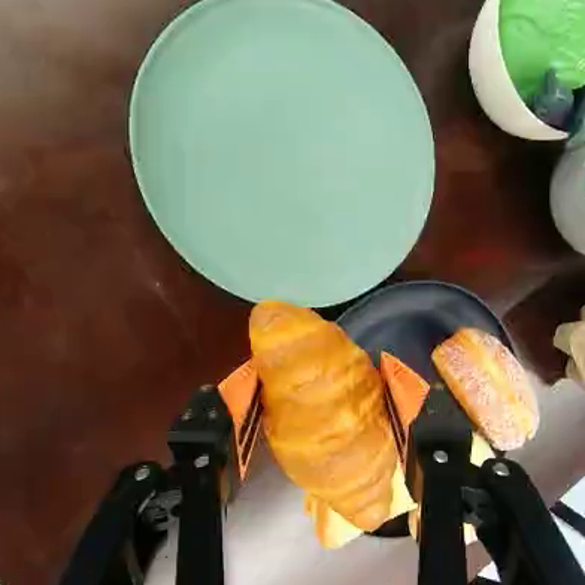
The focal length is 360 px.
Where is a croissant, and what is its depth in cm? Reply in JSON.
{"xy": [329, 433], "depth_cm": 15.8}
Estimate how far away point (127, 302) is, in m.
0.276
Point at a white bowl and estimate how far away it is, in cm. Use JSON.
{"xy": [500, 103], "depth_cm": 32.5}
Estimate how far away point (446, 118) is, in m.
0.357
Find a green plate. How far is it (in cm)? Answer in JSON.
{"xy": [282, 138], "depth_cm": 29.3}
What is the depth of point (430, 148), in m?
0.331
